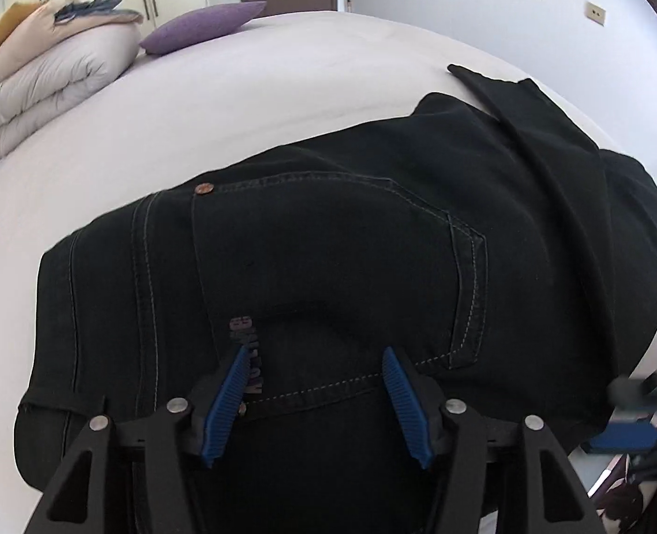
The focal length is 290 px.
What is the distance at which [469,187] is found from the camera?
179mm

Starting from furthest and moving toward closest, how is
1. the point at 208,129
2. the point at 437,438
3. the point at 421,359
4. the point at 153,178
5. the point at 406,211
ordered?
the point at 208,129
the point at 153,178
the point at 406,211
the point at 421,359
the point at 437,438

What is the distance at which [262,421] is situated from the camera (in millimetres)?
117

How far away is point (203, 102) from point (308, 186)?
29.8 cm

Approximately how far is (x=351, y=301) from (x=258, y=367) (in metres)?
0.056

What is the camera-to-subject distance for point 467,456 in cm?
5.5

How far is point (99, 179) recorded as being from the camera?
0.246 m

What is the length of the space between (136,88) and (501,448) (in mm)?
750

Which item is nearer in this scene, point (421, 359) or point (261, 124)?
point (421, 359)

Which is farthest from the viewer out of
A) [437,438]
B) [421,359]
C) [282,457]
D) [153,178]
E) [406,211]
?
[153,178]

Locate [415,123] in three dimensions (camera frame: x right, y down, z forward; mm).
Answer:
(75, -123, 218)

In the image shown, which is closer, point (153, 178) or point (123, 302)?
point (123, 302)

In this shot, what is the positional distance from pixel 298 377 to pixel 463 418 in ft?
0.255

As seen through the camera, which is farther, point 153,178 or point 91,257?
point 153,178

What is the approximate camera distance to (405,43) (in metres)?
0.512

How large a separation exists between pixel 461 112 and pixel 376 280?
0.668 feet

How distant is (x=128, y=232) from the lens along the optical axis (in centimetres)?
15.4

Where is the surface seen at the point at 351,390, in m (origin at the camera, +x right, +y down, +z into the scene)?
(0.011, 0.057, 0.124)

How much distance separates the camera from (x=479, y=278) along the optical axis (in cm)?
14.9

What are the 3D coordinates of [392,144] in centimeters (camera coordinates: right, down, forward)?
(5.0, -9.5, 20.6)

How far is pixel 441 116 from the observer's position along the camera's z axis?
220 mm

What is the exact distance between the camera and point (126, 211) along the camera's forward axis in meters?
0.164

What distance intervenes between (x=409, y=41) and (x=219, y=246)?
2.326 ft
